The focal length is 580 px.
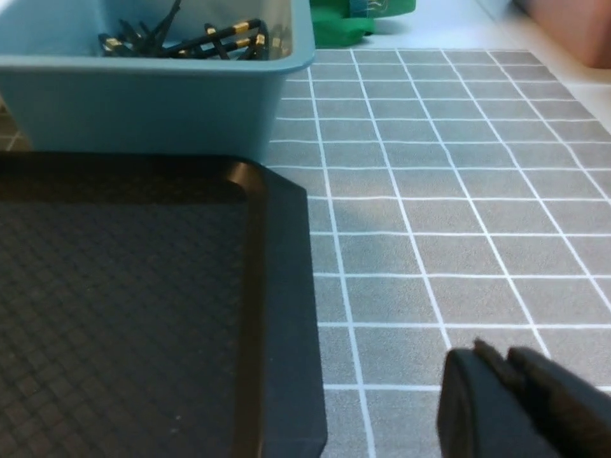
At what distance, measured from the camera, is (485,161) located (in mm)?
431

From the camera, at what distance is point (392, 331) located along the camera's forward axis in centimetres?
29.2

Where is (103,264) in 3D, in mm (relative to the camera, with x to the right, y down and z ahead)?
(-115, 20, 324)

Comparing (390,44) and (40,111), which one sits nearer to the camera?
(40,111)

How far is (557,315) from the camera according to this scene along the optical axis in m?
0.306

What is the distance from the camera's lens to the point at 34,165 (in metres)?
0.394

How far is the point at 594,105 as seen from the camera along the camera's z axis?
1.675 ft

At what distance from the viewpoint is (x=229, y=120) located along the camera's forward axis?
0.388m

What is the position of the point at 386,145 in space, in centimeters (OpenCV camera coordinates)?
(6.2, -6.3, 44.5)

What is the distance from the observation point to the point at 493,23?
0.673m

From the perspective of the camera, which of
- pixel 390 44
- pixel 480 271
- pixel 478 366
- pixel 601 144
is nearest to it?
pixel 478 366

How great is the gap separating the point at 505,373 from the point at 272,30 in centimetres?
52.2

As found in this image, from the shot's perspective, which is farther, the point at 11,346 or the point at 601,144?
the point at 601,144

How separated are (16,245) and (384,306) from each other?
216 millimetres

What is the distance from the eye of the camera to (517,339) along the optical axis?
29.2 centimetres

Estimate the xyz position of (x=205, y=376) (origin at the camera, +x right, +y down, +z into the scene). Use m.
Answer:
(-0.046, 0.068, 0.264)

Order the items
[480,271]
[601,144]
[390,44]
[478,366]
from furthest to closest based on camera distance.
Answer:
[390,44], [601,144], [480,271], [478,366]

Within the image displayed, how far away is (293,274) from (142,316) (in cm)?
8.2

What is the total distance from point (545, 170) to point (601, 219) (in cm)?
6.1

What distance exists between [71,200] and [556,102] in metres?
0.405

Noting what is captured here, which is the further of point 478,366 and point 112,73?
point 112,73

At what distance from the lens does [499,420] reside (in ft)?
0.287
